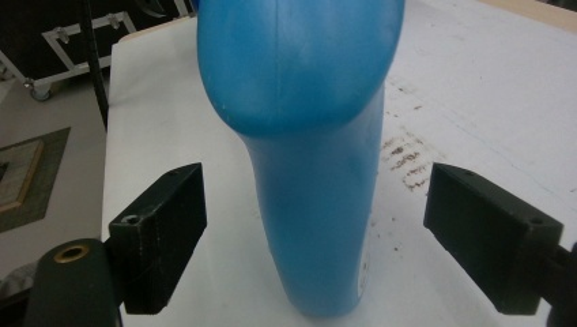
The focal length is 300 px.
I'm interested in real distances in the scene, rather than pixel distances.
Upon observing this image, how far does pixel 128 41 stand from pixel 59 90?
1.805 m

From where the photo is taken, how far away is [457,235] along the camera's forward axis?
86 mm

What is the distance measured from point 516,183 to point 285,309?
0.585 feet

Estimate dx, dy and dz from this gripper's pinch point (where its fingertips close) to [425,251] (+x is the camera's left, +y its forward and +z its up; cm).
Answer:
(-7.5, 6.9, -4.8)

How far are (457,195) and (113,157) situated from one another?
0.299m

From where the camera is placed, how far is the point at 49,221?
1.130 meters

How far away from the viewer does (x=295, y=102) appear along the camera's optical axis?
60mm

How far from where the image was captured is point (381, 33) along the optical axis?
6.1 cm

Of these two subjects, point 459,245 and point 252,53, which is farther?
point 459,245

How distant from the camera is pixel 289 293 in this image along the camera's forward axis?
0.149 meters

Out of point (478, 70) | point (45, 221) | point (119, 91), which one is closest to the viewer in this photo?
point (478, 70)

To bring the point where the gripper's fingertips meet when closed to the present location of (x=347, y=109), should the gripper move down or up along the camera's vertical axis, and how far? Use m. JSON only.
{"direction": "up", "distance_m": 0.018}

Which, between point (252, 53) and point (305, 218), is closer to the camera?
point (252, 53)

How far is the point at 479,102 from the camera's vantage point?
26.4 cm

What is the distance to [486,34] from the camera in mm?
340

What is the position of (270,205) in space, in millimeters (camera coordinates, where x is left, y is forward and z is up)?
(6, 97, -14)

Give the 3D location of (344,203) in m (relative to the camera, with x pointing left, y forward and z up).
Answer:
(-0.018, 0.093, -0.013)

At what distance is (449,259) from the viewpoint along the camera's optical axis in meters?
0.175

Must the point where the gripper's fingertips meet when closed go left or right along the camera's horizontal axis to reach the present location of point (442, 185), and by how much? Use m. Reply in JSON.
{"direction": "right", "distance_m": 0.039}

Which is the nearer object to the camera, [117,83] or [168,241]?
[168,241]

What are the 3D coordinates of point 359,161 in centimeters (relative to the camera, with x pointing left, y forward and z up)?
(-2.0, 8.3, 0.0)

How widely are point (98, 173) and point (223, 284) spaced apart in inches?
52.47

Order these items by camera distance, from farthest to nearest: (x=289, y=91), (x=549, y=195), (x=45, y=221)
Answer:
(x=45, y=221) > (x=549, y=195) > (x=289, y=91)

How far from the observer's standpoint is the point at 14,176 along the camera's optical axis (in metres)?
1.321

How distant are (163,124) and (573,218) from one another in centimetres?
34.2

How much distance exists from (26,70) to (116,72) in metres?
1.702

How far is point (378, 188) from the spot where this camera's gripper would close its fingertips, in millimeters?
121
